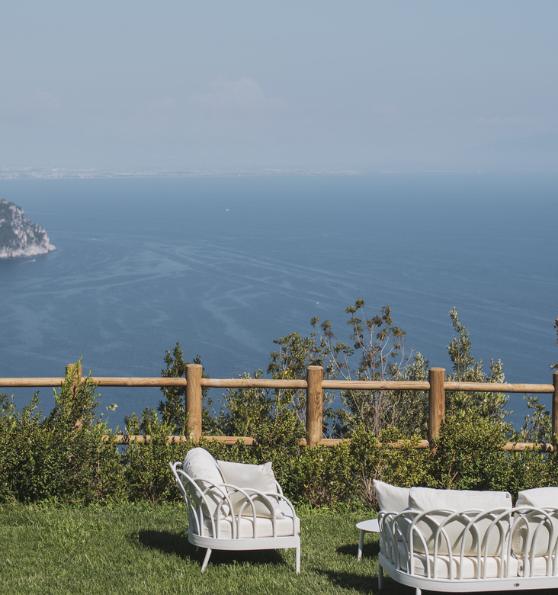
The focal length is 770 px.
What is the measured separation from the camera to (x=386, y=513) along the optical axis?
5124 mm

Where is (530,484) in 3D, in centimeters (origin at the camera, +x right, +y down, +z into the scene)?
(253, 189, 769)

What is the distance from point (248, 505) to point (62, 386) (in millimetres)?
2995

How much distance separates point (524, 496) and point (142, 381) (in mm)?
4246

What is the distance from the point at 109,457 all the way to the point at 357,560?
3.00 m

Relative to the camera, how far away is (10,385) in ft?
26.8

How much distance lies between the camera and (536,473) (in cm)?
772

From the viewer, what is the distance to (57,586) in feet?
17.6

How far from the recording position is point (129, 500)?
305 inches

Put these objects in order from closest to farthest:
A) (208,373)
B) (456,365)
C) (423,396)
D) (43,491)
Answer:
1. (43,491)
2. (423,396)
3. (456,365)
4. (208,373)

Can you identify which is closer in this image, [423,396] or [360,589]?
[360,589]

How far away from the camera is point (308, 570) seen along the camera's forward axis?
19.0 ft

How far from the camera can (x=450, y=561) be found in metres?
4.93

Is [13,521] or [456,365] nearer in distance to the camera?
[13,521]

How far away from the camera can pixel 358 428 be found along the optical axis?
7900 millimetres

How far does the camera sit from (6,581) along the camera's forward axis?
5466mm

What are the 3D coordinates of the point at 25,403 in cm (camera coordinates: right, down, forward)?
(-1981, 827, 6023)

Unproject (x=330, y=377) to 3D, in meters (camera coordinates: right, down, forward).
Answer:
(1.47, 2.27, 21.81)

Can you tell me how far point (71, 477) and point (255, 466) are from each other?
2653 millimetres

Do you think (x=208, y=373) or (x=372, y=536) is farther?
(x=208, y=373)

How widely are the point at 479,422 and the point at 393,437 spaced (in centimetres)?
90

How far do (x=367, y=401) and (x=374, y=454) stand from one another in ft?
32.8

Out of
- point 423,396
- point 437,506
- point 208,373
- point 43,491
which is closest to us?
point 437,506
